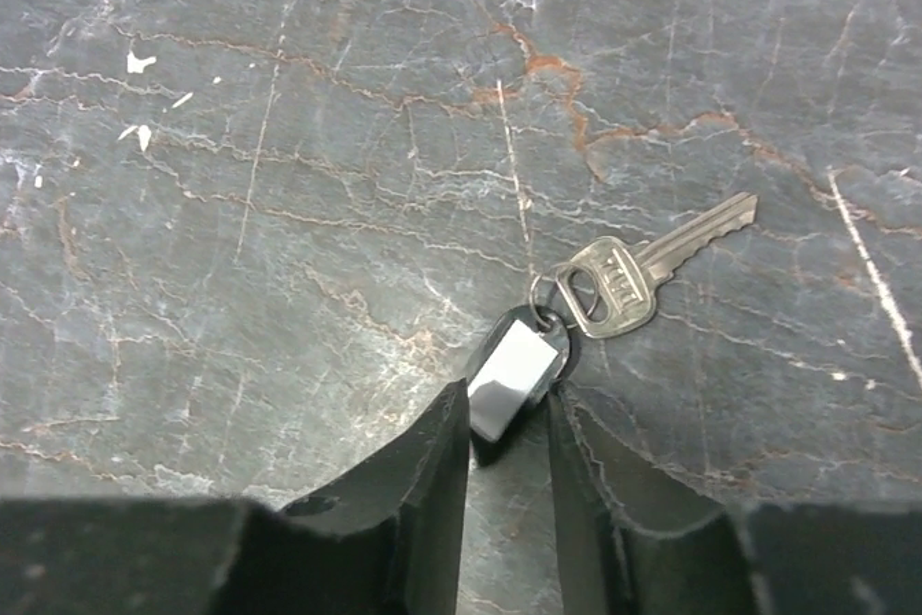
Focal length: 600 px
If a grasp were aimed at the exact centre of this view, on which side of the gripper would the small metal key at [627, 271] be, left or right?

Right.

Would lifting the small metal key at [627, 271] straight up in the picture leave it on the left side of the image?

No.

